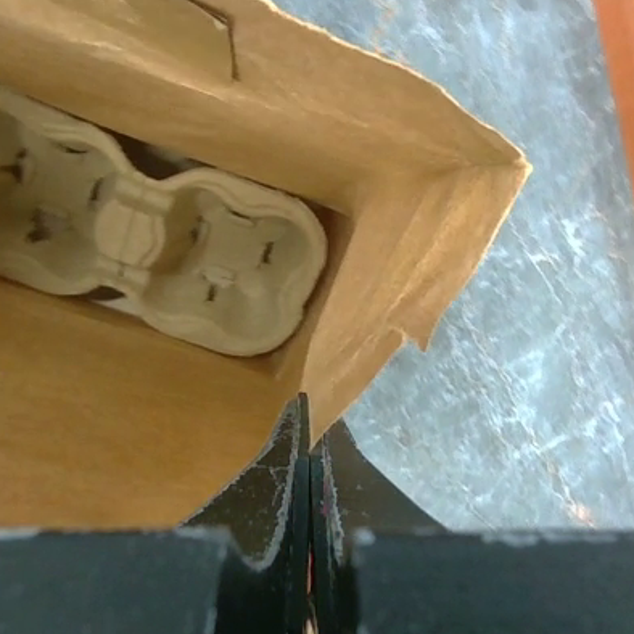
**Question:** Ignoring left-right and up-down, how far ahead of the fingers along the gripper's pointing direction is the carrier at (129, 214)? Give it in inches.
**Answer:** Roughly 7.9 in ahead of the tips.

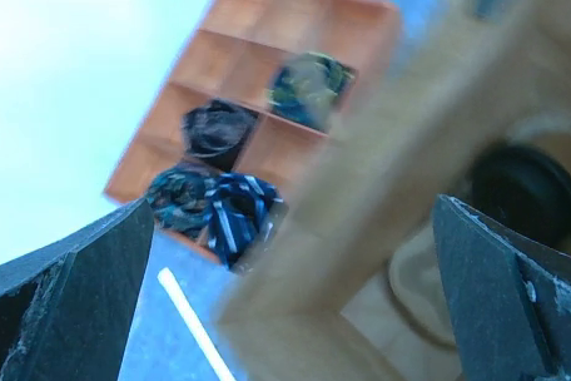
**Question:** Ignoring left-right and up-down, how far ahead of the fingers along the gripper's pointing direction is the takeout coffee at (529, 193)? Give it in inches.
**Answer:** Roughly 4.9 in ahead of the tips.

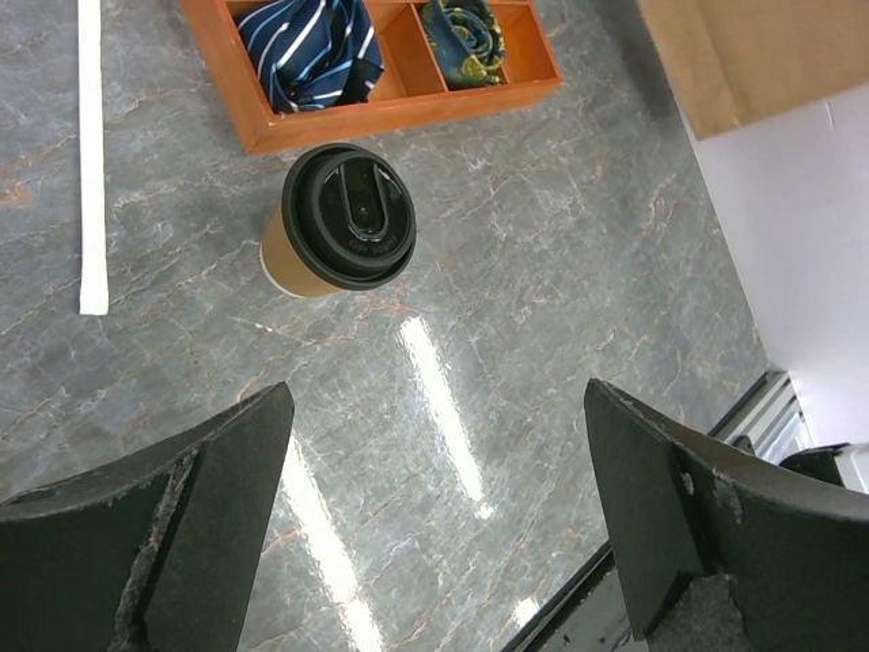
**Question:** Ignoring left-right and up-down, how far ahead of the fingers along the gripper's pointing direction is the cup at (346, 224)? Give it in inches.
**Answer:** Roughly 6.3 in ahead of the tips.

